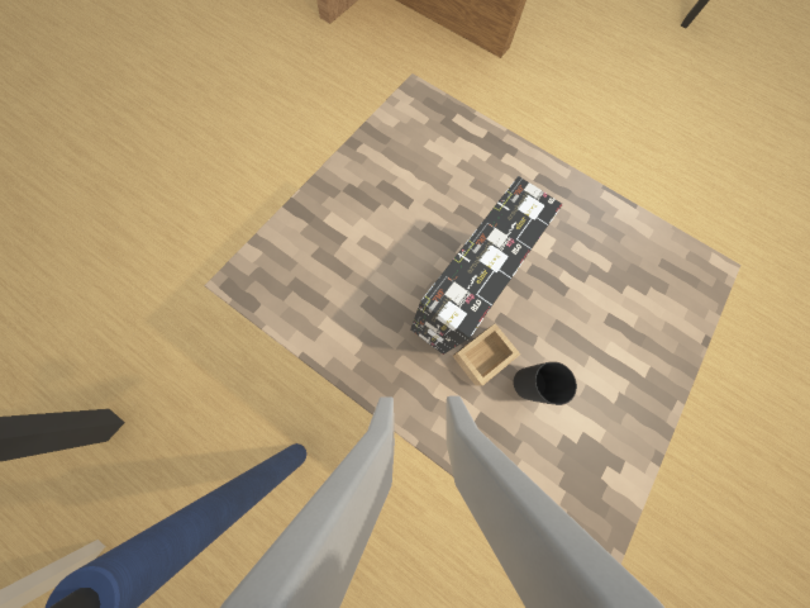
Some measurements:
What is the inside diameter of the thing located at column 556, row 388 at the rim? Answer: 57 mm.
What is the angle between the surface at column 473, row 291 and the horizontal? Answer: 0 deg.
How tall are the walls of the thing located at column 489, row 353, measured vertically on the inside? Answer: 31 mm.
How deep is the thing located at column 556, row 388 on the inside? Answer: 79 mm.
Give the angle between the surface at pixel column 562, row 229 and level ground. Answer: 0 deg.
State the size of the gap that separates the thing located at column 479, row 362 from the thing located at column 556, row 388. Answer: 23 mm.
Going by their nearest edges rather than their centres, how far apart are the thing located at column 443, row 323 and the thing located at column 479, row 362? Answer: 13 mm.
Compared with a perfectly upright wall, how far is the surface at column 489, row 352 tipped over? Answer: 90 deg.
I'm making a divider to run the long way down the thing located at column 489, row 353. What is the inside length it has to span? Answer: 64 mm.
